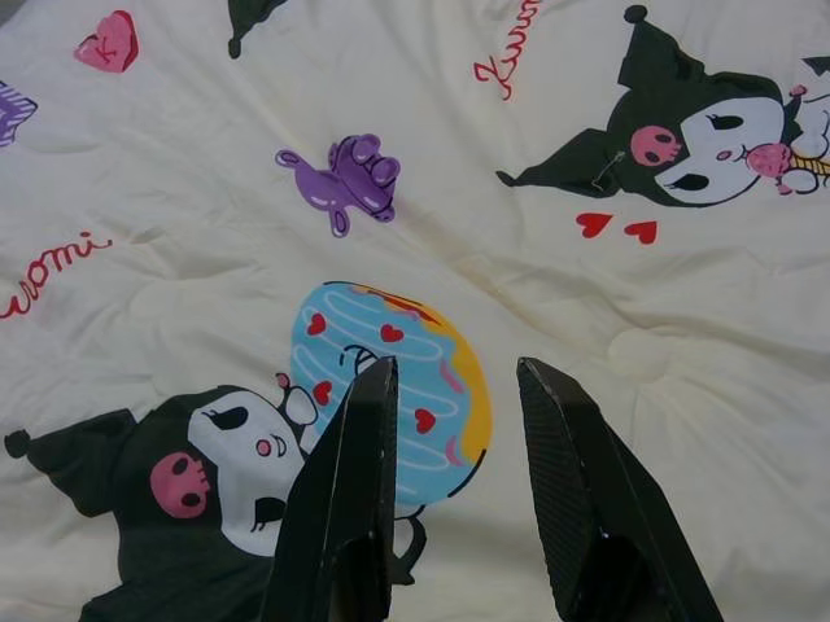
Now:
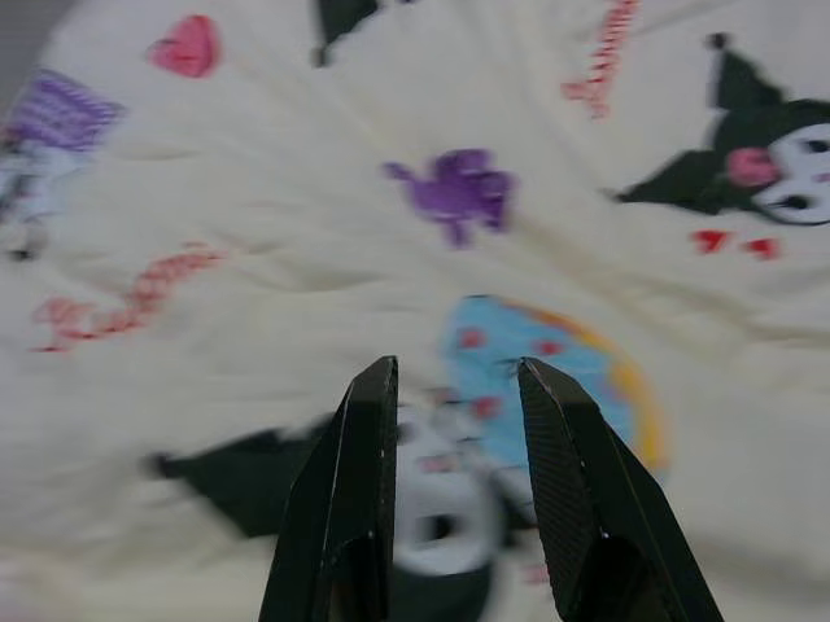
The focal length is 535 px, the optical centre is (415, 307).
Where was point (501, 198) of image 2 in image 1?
[390, 185]
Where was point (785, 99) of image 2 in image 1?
[697, 73]
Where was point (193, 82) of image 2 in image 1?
[112, 76]
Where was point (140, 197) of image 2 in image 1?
[44, 189]
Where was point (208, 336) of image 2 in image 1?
[82, 321]
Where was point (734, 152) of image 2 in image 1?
[640, 130]
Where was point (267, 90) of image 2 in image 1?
[178, 82]
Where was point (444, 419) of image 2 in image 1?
[283, 403]
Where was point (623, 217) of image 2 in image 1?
[511, 201]
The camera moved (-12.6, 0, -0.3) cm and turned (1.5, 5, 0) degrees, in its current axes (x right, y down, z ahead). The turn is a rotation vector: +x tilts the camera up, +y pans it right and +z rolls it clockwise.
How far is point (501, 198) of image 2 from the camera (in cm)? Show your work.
Match in image 1: (390, 185)
Lens distortion: small
Without the rotation = (390, 185) rotated by (-1.5, -5, 0) degrees = (343, 199)
Disparity in x = 343 - 501 = -158 px
Pixels from centre = 343 - 415 = -72 px
Depth = (focal length * move right - pixels from centre * move ahead) / disparity = (535 * (-12.6) - (-72) * (-0.3)) / (-158) = (-6741 - 21.6) / (-158) = -6762.6 / (-158) = 42.8 cm
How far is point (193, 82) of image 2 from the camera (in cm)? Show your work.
Match in image 1: (112, 76)
Lens distortion: small
Without the rotation = (112, 76) rotated by (-1.5, -5, 0) degrees = (51, 80)
Disparity in x = 51 - 193 = -142 px
Pixels from centre = 51 - 415 = -364 px
Depth = (focal length * move right - pixels from centre * move ahead) / disparity = (535 * (-12.6) - (-364) * (-0.3)) / (-142) = (-6741 - 109.2) / (-142) = -6850.2 / (-142) = 48.2 cm
